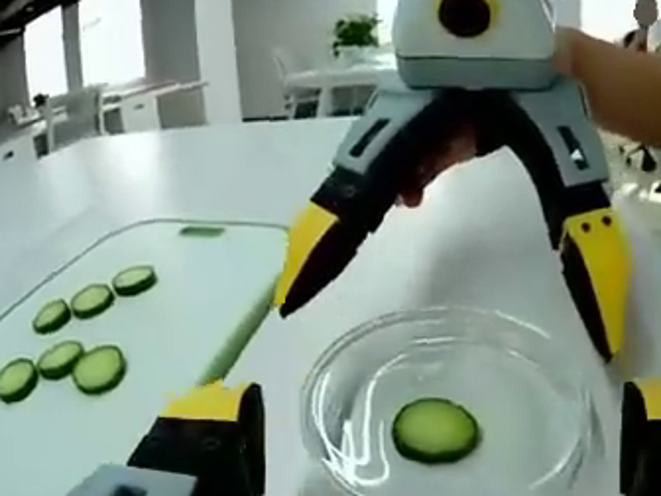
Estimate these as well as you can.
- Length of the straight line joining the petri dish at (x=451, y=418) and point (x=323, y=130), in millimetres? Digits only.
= 587
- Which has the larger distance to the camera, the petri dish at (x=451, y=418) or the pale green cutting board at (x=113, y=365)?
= pale green cutting board
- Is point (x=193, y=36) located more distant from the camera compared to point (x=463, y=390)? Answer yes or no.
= Yes
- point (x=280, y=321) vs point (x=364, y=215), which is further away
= point (x=280, y=321)
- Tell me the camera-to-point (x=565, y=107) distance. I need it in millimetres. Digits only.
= 156
